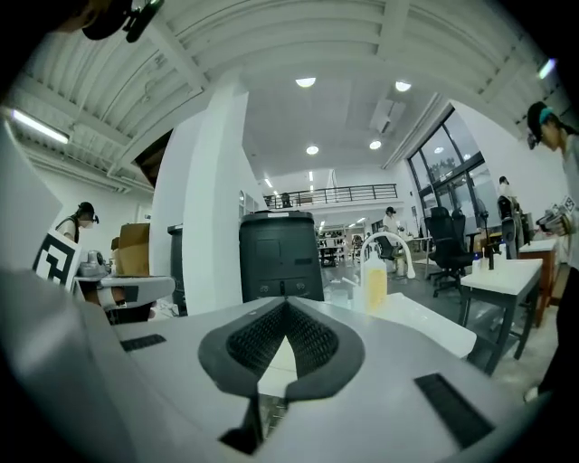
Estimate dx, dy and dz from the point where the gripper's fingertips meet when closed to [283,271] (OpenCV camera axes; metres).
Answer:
(-0.028, 0.205, 0.725)

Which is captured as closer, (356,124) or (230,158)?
(230,158)

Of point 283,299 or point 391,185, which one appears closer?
point 283,299

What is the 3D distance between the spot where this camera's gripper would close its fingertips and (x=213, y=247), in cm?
57.1

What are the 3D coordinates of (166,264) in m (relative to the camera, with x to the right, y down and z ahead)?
(-1.188, 0.331, 1.047)

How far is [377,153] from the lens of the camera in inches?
188.93

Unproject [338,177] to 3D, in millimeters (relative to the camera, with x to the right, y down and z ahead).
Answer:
(2253, -2404, 5782)

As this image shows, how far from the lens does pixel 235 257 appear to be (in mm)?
747

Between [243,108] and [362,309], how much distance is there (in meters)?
1.625

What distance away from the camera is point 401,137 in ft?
11.919

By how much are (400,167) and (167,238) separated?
296.40 inches

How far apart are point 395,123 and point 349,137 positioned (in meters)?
1.774

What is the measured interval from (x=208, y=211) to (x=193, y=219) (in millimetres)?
106

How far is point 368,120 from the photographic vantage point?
3.491 m

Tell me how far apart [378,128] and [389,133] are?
0.663m

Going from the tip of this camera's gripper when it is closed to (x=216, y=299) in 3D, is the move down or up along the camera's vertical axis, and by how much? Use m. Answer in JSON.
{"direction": "down", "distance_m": 0.259}

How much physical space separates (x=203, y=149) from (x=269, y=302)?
907 mm

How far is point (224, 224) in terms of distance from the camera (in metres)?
0.669

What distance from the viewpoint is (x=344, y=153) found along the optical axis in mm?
5150

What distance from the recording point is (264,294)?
80.2cm

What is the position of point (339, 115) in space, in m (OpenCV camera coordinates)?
(1.644, -3.758, 3.522)

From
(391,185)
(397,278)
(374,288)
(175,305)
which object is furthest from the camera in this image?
(391,185)

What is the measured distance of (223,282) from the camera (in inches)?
23.65

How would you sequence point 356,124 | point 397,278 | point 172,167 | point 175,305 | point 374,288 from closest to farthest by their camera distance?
point 374,288 < point 175,305 < point 172,167 < point 397,278 < point 356,124

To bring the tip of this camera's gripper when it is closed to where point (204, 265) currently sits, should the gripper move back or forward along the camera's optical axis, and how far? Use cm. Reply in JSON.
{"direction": "forward", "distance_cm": 45.4}

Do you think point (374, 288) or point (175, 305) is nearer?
point (374, 288)

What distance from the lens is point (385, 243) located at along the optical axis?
95.33 inches
